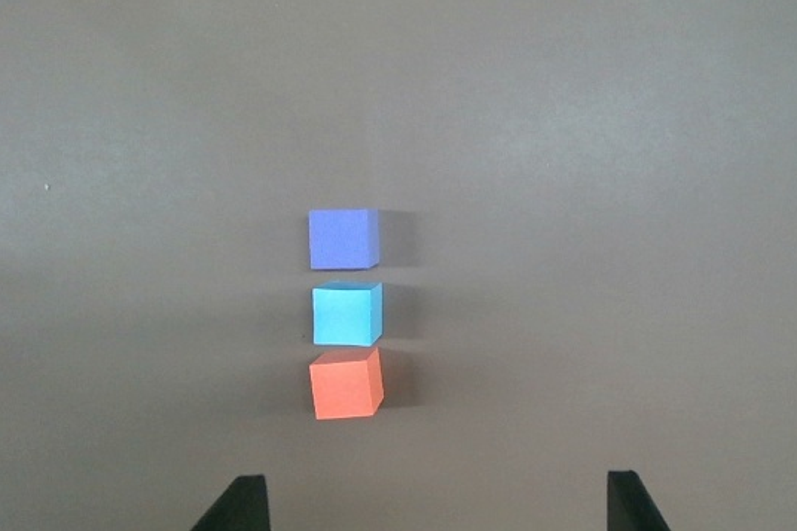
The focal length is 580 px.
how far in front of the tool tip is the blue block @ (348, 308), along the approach Approximately 42.7 centimetres.
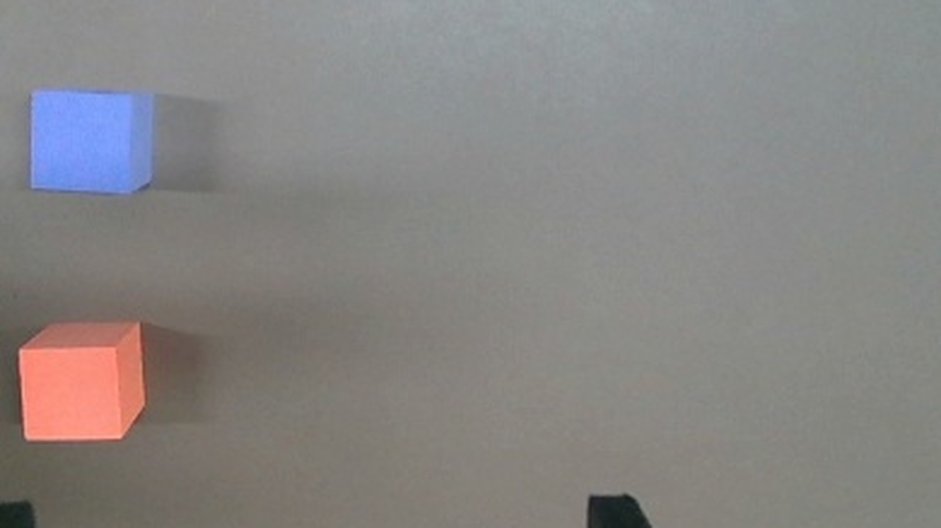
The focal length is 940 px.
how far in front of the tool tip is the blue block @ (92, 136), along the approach Approximately 39.8 centimetres.
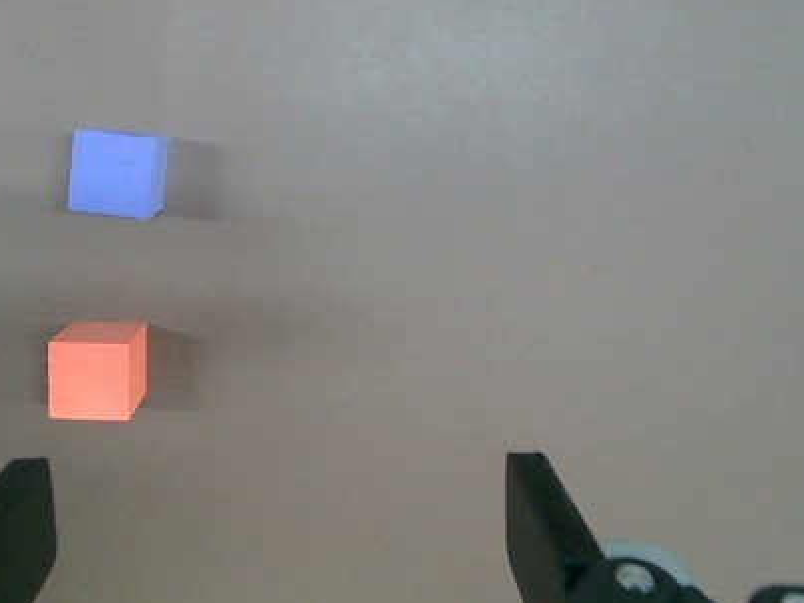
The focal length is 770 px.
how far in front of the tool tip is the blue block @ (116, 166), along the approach Approximately 40.0 centimetres.
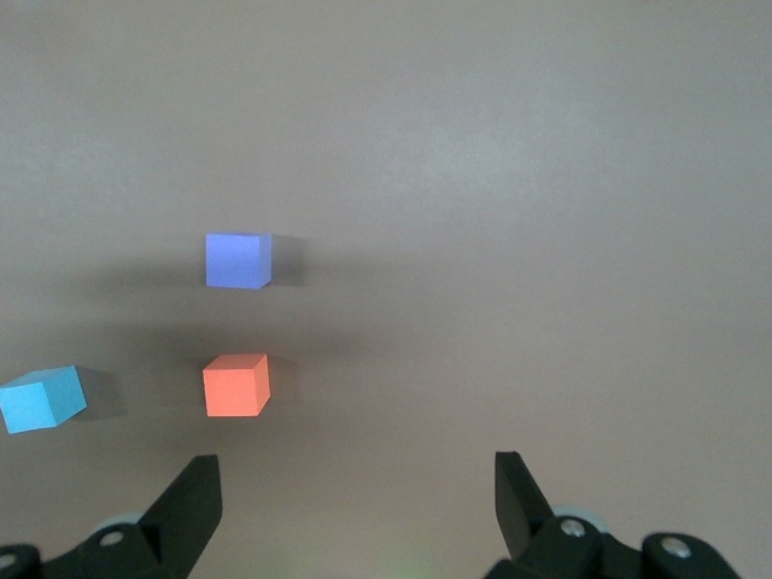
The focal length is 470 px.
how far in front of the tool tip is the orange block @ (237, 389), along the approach Approximately 38.6 centimetres.
